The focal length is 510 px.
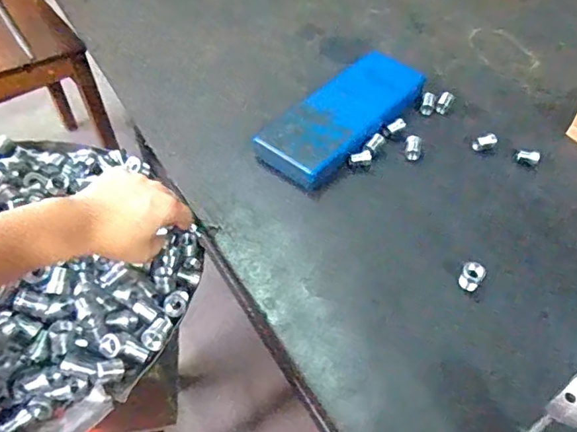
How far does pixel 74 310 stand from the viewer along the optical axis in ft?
1.516

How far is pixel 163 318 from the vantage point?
1.560 ft

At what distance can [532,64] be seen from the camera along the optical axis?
2.413 feet

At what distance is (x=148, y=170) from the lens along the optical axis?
61.3 cm

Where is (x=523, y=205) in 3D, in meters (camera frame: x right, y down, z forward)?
(0.264, -0.012, 0.560)

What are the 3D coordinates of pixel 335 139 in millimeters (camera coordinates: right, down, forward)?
(55, -88, 586)

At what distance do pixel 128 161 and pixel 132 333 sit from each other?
8.56 inches

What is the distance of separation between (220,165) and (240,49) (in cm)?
21.9

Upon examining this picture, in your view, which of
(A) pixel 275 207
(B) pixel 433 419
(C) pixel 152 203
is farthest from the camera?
(A) pixel 275 207

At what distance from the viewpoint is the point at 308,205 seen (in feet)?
1.802

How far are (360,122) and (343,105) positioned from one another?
0.103 feet

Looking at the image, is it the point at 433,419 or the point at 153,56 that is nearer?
the point at 433,419

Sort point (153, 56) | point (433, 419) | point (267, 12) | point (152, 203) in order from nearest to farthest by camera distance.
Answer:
point (433, 419), point (152, 203), point (153, 56), point (267, 12)

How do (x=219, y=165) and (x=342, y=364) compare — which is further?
(x=219, y=165)

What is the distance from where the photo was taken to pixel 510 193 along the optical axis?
0.570 meters

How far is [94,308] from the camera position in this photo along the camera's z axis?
1.537ft

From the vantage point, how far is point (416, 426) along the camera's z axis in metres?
0.414

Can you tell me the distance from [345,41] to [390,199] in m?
0.321

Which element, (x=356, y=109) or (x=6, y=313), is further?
(x=356, y=109)

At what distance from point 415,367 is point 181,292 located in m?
0.232

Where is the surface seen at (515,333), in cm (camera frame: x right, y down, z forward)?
(21.0, 10.9, 46.1)

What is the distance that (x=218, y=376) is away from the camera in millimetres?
1025

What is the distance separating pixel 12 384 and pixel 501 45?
0.757 metres
